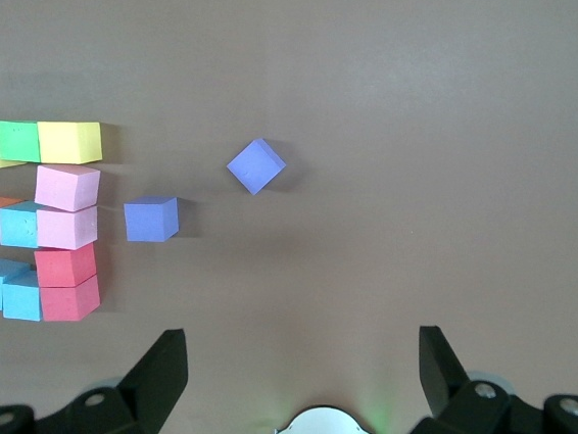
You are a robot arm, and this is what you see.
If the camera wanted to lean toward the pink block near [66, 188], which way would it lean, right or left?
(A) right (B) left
(B) left

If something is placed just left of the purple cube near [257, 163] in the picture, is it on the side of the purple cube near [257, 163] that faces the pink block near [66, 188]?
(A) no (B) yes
(B) yes

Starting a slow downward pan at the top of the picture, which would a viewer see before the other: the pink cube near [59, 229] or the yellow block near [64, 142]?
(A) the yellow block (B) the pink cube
(A) the yellow block

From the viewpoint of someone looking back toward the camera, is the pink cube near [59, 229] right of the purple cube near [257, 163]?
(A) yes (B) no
(A) yes

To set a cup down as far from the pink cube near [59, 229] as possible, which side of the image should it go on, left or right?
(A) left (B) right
(B) right

